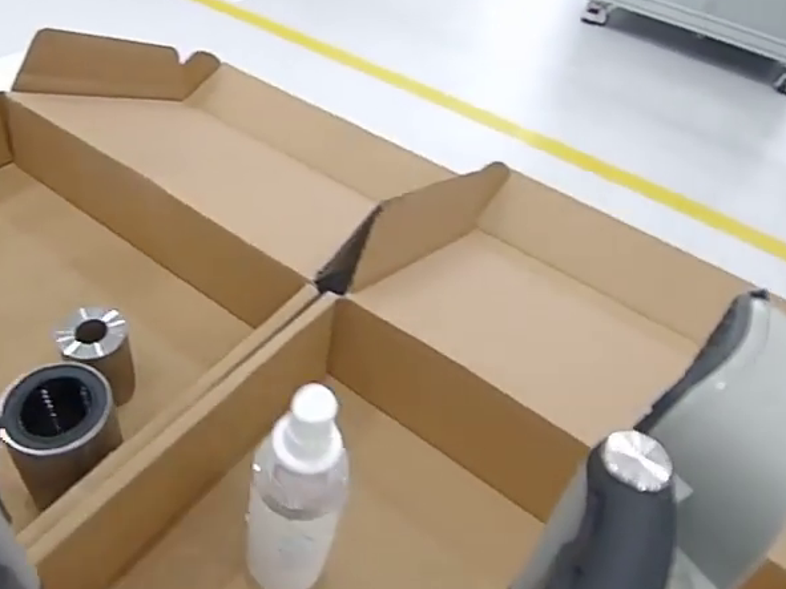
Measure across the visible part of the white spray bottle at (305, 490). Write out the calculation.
True span ~ 4.0 cm
Opposite edges: (249, 484), (348, 496)
Apparent span = sqrt((348 - 249)**2 + (496 - 484)**2) = 100 px
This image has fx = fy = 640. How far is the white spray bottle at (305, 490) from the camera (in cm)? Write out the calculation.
Depth = focal length * true span / apparent span = 640 * 4.0 / 100 = 25.6 cm
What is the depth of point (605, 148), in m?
1.84
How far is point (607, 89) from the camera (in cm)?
214.6
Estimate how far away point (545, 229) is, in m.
0.50
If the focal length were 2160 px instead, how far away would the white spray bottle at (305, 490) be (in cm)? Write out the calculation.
Depth = focal length * true span / apparent span = 2160 * 4.0 / 100 = 86.4 cm
